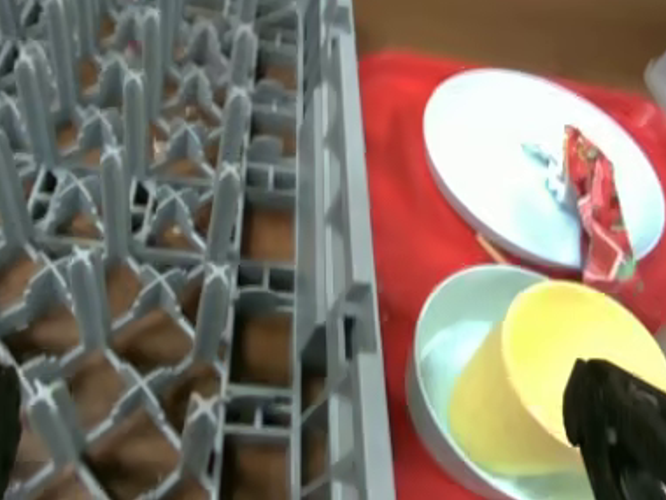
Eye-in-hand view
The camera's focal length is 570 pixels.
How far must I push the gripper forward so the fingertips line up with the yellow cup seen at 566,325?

14.2 cm.

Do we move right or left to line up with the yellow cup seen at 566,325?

Right.

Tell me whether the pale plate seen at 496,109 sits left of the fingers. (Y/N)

N.

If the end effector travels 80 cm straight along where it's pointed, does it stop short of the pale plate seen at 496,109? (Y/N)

N.

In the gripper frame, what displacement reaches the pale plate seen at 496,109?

16.0 cm right, 7.1 cm down, 36.7 cm forward.

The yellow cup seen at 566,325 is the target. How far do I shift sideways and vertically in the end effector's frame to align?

12.8 cm right, 10.3 cm down.

